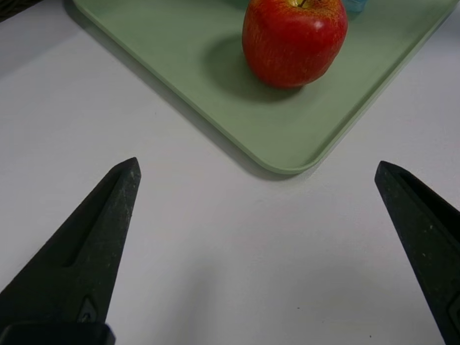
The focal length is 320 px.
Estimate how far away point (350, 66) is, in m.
0.299
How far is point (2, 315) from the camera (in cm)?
6.3
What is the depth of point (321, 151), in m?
0.255
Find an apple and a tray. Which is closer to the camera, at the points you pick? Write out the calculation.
Apple: pixel (295, 28), depth ≈ 21.5 cm
Tray: pixel (178, 35), depth ≈ 28.2 cm
Comparison: 21.5 < 28.2
Answer: apple
